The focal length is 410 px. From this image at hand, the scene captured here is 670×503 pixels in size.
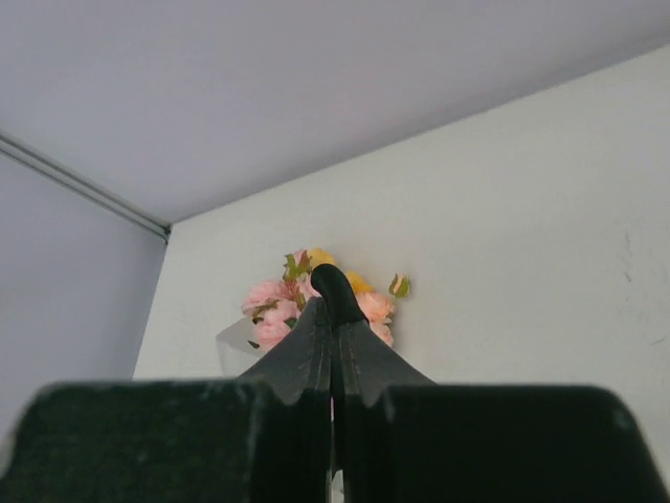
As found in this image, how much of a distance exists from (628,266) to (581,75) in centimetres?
28.1

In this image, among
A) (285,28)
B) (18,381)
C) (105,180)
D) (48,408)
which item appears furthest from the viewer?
(105,180)

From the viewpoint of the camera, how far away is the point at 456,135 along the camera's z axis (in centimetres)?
63.7

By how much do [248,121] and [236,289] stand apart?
29.0 centimetres

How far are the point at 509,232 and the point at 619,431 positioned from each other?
52.9 cm

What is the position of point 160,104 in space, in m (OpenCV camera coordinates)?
(-0.276, -0.235, 0.629)

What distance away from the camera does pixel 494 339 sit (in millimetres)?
471

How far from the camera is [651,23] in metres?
0.486

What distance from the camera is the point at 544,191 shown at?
523mm

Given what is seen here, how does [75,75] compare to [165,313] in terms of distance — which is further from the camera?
[165,313]

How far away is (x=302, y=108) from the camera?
2.045 ft

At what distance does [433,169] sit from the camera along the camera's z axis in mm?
629

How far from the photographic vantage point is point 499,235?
525mm

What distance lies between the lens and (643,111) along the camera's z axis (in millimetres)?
508

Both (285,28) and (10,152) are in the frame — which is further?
(10,152)

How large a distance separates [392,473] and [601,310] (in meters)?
0.485

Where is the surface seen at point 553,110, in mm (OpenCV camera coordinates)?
(302, -204, 572)

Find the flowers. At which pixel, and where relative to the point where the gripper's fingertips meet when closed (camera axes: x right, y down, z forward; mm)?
[270,304], offset (-96, 52, 436)
